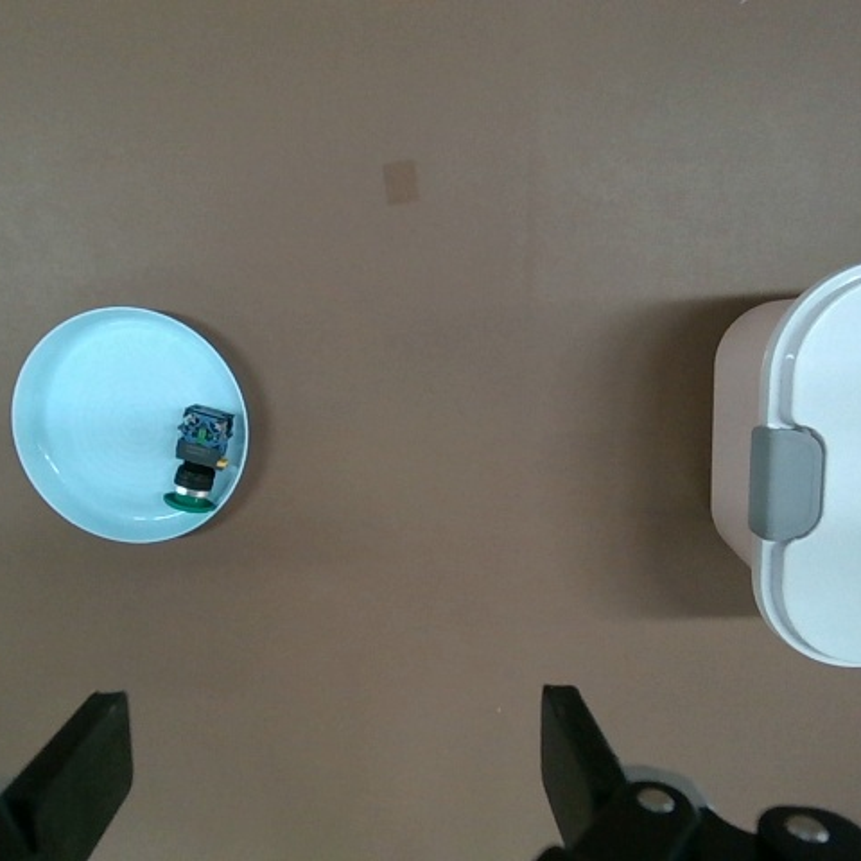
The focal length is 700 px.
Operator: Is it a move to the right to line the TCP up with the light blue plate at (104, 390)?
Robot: nope
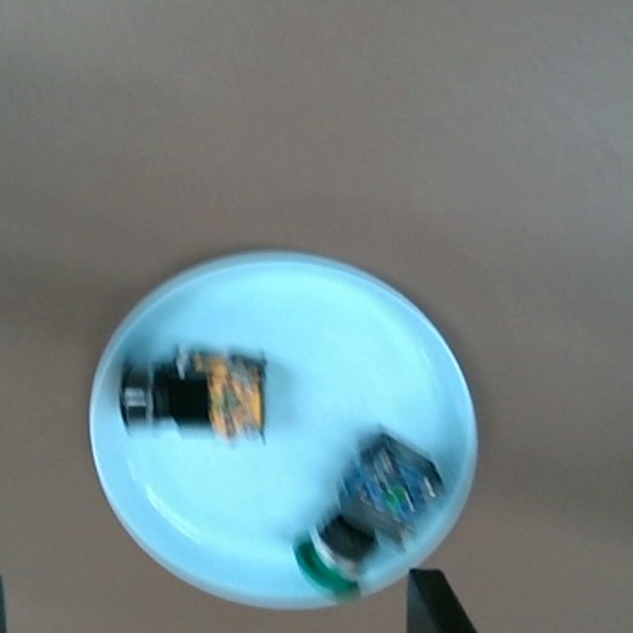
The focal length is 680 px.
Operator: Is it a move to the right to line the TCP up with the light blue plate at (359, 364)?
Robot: yep
